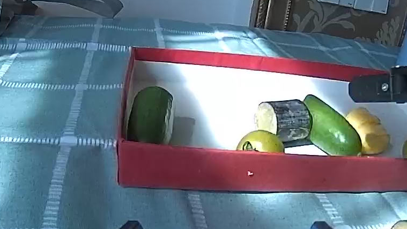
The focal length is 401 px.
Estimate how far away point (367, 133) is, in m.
0.331
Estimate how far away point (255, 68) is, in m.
0.422
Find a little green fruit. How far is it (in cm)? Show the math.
Location: (260, 142)
Opposite edges: (240, 139), (281, 142)
Apparent size = sqrt((281 - 240)^2 + (142 - 139)^2) = 41 px
Real size ≈ 2.8 cm
Depth = focal length * real size / apparent size = 401 * 2.8 / 41 = 27.4 cm
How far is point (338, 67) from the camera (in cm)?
44.1
